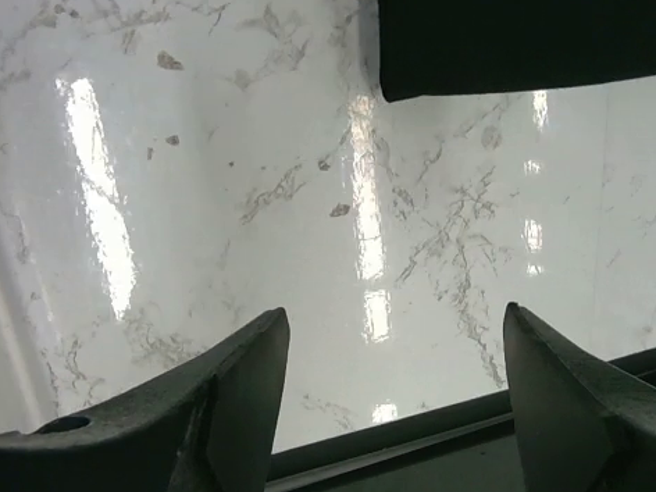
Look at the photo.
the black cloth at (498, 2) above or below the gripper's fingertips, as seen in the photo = above
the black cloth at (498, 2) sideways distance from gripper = 5 centimeters right
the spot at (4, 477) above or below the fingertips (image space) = below
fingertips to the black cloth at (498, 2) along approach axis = 17 centimeters
